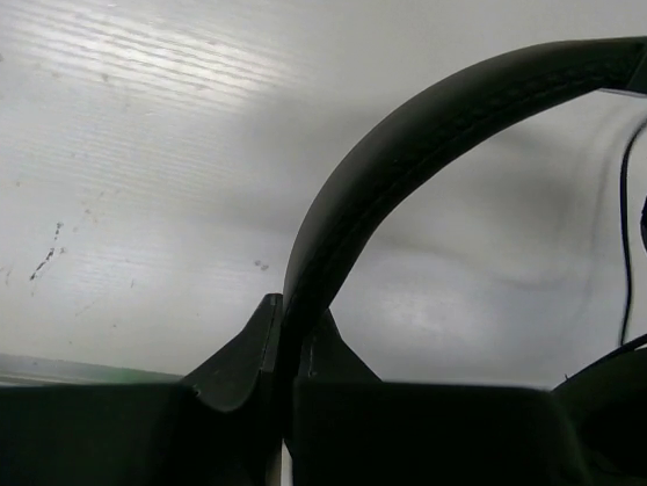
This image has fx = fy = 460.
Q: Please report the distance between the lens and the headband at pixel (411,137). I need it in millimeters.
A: About 97 mm
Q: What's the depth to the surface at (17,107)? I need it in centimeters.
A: About 23.7 cm
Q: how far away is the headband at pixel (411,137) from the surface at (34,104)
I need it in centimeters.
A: About 22.7 cm
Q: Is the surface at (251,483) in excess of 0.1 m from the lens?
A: No
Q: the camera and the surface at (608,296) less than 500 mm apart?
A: Yes
